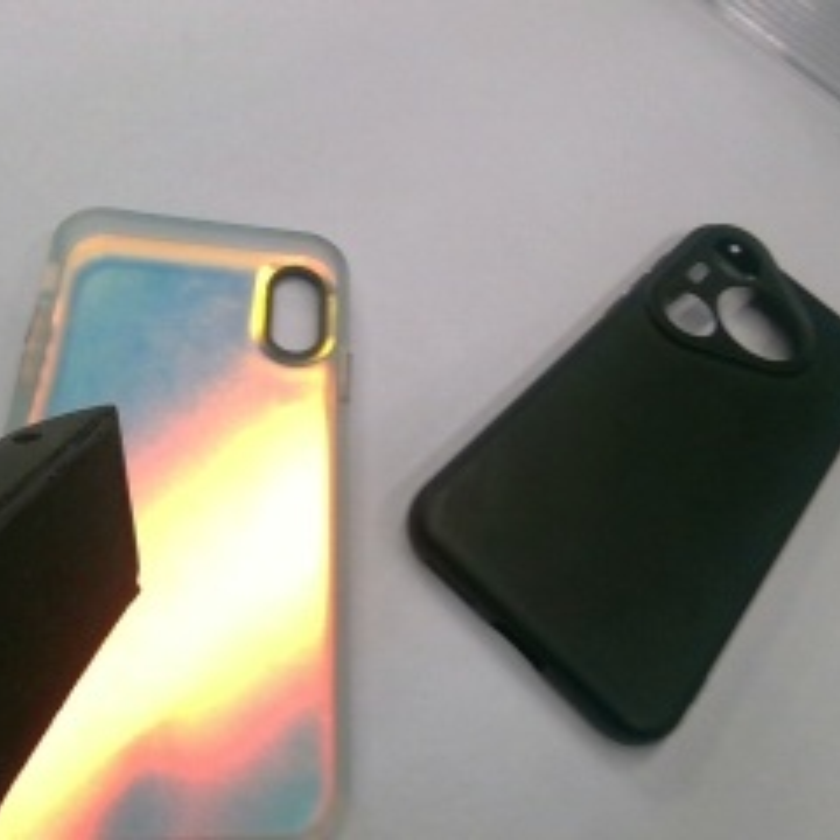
Would a 20 cm slot accommodate the black phone case near (603, 519) widthwise? Reply YES or NO. YES
Depth check: which is nearer the camera, the iridescent phone case near (187, 747) or the black phone case near (603, 519)? iridescent phone case
